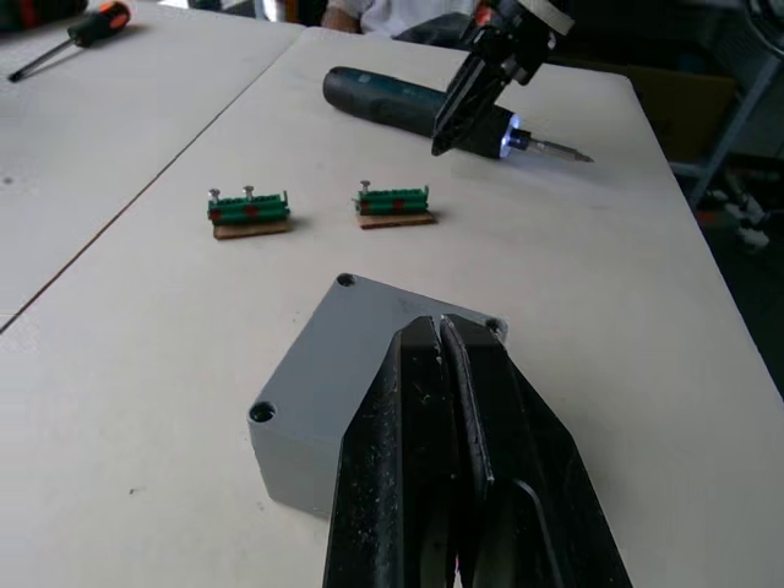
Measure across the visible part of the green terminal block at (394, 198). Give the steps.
Physical size ≈ 4.5 cm
Endpoints: (357, 198), (426, 198)
Apparent size = 426 - 357 = 69 px
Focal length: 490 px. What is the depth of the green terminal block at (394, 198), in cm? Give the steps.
Distance from the camera = focal length * physical size / apparent size = 490 * 4.5 / 69 = 32.0 cm
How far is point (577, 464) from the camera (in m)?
0.062
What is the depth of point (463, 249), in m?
0.304
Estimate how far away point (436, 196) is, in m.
0.343
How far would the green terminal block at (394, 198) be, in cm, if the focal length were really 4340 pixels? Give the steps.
Distance from the camera = focal length * physical size / apparent size = 4340 * 4.5 / 69 = 283.0 cm
